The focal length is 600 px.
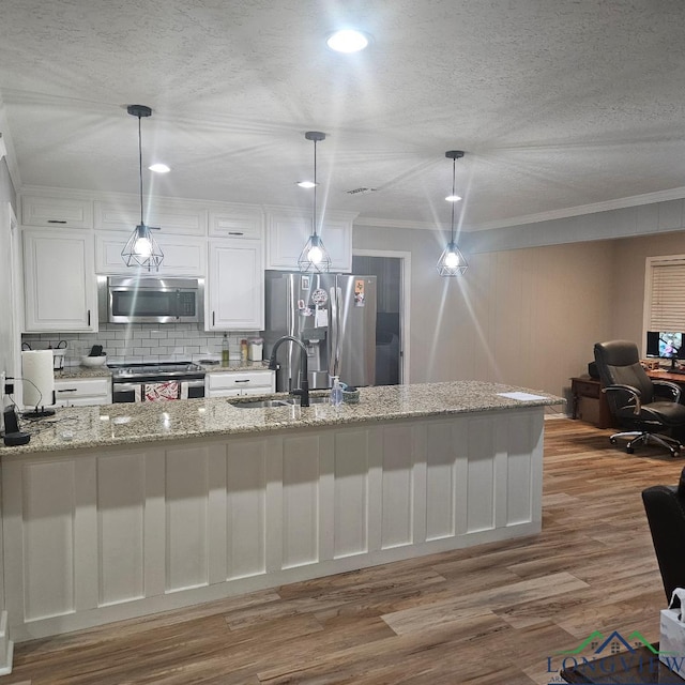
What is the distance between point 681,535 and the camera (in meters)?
1.66

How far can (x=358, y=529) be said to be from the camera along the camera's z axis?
3.22m

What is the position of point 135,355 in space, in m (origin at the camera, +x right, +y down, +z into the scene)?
(-1.92, 0.12, 5.61)

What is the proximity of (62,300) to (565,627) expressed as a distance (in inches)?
172

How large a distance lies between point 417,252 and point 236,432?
4.64 m

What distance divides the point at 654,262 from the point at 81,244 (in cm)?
633

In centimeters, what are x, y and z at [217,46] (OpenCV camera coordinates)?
(-46, -110, 224)

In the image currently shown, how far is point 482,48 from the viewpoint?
7.41 feet

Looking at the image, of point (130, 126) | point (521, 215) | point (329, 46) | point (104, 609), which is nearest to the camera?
point (329, 46)

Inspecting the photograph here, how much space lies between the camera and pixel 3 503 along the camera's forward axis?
2.47 meters

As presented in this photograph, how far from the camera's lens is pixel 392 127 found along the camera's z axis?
3.26 m

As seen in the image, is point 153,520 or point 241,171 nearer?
point 153,520

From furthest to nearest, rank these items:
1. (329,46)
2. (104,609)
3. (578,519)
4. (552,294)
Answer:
(552,294) > (578,519) > (104,609) > (329,46)

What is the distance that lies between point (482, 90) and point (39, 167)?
3.10m

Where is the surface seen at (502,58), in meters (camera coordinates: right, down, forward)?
(0.62, -1.10, 2.34)

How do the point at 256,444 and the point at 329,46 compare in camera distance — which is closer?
the point at 329,46

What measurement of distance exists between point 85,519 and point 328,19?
221 cm

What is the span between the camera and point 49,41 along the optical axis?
2.19m

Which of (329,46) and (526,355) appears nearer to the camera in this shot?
(329,46)

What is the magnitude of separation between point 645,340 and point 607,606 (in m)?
5.31

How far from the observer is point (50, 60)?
92.8 inches

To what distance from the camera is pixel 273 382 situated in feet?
18.4

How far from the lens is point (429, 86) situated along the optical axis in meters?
2.63
